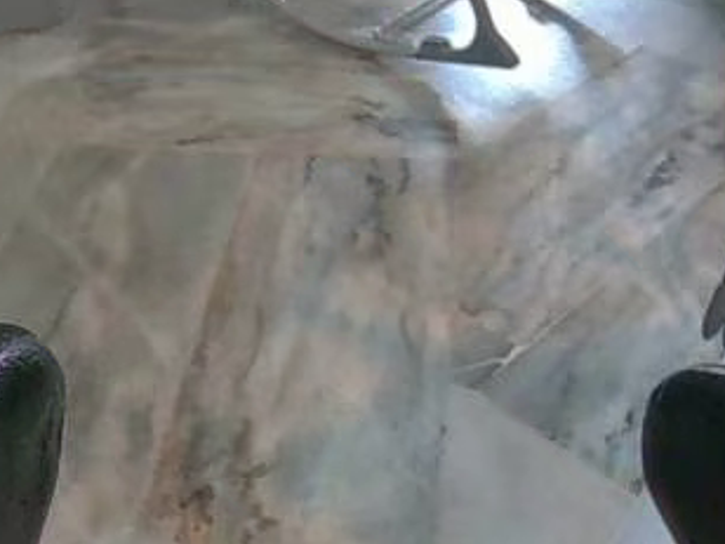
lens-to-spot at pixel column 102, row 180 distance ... 132 centimetres
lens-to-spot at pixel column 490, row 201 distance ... 131 centimetres
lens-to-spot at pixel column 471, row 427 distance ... 101 centimetres
